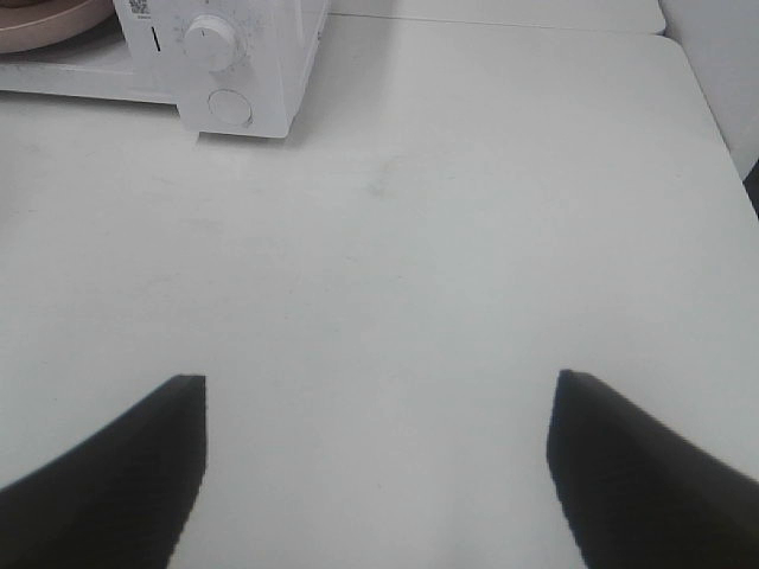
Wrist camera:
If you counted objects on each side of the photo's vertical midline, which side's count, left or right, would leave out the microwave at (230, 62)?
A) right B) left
A

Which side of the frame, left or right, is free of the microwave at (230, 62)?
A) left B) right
B

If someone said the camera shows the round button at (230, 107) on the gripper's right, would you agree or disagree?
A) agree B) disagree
B

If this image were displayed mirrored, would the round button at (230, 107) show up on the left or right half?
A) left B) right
B

